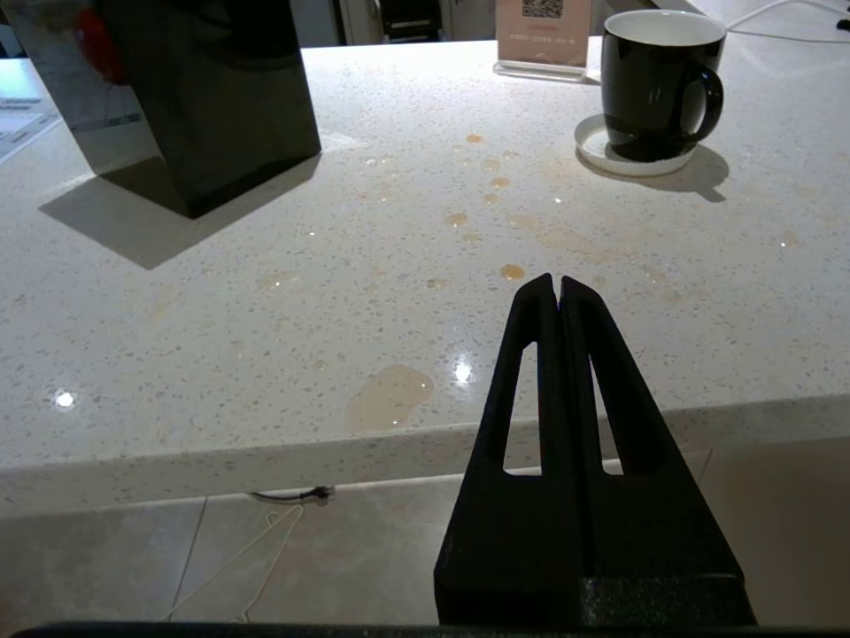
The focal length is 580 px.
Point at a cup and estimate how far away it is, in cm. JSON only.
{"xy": [658, 84], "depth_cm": 43.0}
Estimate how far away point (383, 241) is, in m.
0.403
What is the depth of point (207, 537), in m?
1.172
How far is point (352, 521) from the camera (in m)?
1.201
